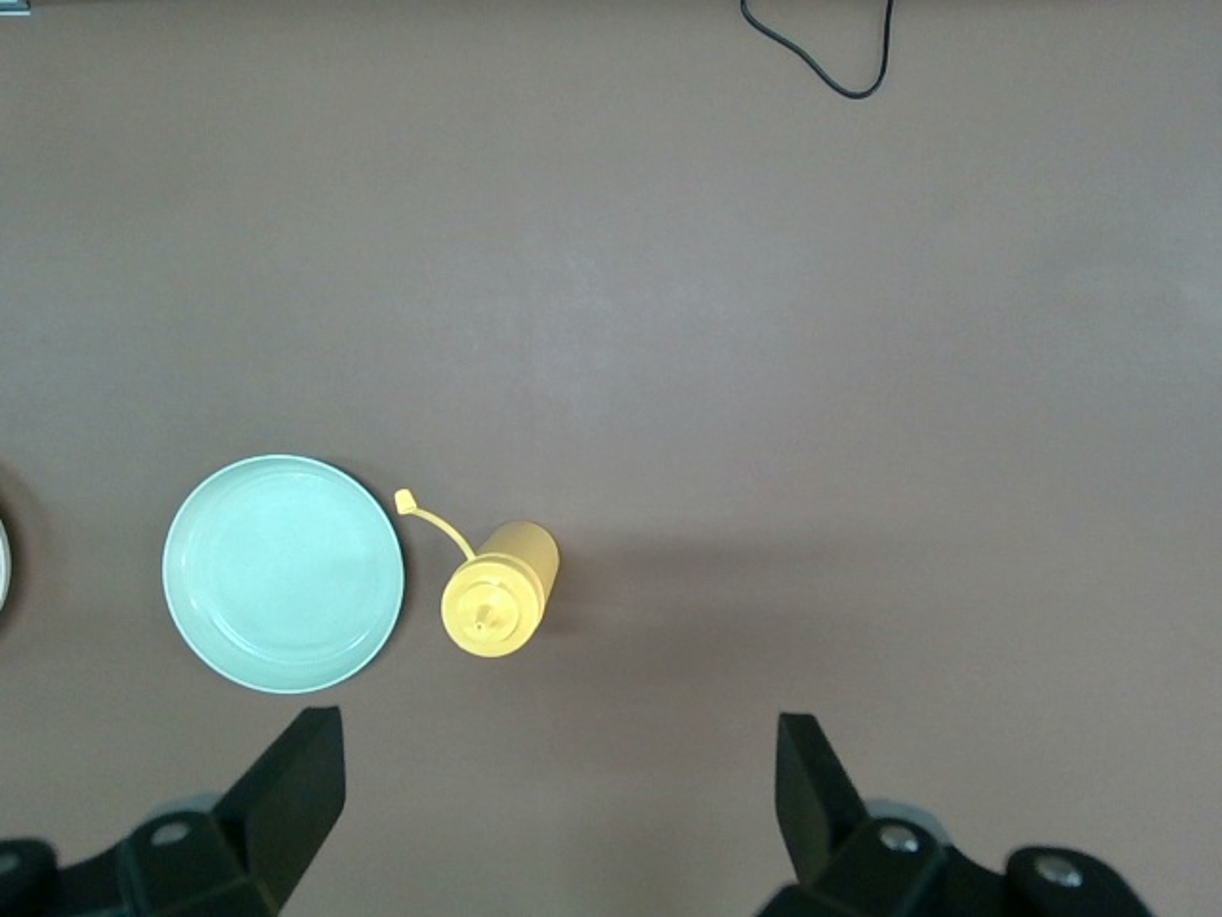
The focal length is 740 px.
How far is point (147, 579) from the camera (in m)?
0.627
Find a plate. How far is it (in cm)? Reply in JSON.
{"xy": [281, 564], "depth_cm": 61.7}
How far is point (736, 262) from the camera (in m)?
0.607
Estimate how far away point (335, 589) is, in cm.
61.9
